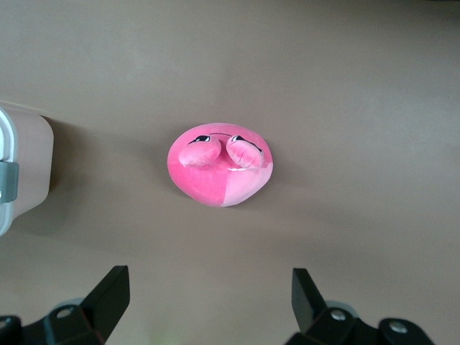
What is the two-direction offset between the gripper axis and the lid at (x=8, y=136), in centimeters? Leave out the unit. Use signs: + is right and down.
-32.9, -8.6
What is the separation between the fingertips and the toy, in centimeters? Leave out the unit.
25.3
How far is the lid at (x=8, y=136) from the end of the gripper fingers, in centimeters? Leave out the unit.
43.7
